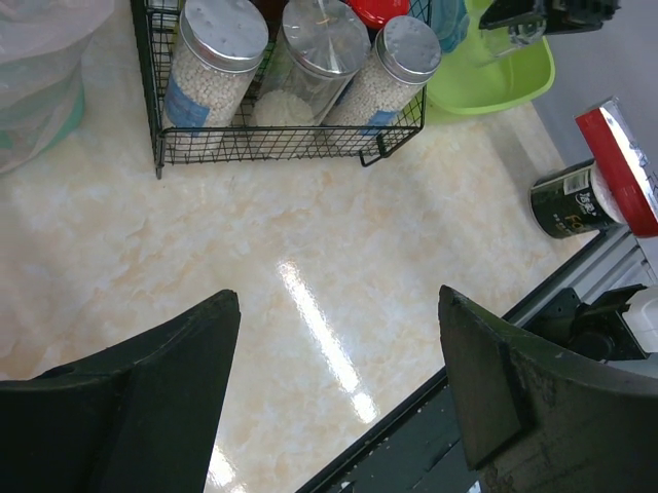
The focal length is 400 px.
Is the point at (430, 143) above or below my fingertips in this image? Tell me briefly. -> The point at (430, 143) appears above the fingertips in the image.
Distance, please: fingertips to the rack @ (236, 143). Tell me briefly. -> That's about 334 millimeters.
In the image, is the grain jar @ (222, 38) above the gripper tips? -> Yes.
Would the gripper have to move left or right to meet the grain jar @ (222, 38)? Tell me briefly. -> Left, judging by the image.
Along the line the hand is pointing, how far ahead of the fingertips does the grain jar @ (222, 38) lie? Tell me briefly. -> 192 millimeters from the fingertips.
